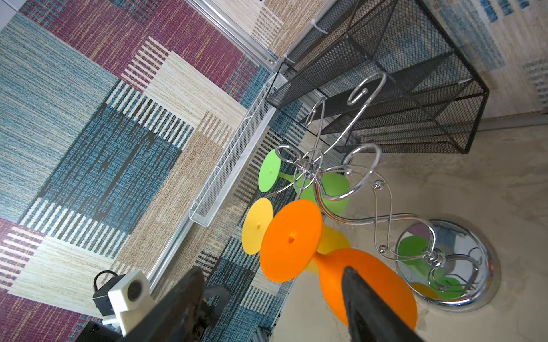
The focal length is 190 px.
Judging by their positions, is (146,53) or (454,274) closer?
(454,274)

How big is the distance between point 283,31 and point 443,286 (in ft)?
1.98

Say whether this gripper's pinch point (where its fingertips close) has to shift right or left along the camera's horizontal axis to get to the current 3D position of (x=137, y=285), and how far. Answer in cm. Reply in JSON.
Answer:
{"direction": "left", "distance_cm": 16.6}

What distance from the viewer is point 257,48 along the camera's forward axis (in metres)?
0.59

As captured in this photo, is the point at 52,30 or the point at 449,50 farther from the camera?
the point at 52,30

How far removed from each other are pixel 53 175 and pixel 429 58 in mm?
870

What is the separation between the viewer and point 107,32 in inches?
19.05

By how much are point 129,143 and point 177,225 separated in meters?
0.25

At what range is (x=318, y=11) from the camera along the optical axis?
1.340 feet

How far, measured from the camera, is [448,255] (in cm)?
33.3

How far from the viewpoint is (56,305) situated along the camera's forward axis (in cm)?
48.0

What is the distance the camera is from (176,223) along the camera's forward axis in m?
0.57

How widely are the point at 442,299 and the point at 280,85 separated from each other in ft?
1.80

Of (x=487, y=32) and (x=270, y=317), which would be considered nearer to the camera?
(x=487, y=32)

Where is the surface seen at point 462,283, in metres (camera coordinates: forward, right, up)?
(0.305, 0.305, -0.169)

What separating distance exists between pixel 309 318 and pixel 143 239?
1.646 ft

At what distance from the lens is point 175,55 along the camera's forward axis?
54.2cm

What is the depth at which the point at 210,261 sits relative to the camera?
2.003ft

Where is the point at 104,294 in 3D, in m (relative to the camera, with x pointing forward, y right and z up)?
(0.222, -0.193, -0.136)

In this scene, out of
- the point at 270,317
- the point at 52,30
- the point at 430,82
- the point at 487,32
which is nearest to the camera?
the point at 487,32

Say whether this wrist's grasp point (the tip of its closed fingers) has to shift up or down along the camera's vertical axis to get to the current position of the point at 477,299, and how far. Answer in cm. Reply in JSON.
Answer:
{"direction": "down", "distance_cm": 13.3}

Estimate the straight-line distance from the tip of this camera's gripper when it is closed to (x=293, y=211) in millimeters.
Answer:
104

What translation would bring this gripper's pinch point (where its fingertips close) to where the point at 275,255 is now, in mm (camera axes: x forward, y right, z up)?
(85, 3, -25)

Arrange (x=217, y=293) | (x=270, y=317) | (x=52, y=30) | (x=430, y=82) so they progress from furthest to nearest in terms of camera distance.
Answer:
(x=270, y=317), (x=52, y=30), (x=430, y=82), (x=217, y=293)

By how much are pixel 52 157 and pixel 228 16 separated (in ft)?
1.85

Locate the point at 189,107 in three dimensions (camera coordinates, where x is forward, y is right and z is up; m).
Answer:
(0.563, -0.237, 0.168)

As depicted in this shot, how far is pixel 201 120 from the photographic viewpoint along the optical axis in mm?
577
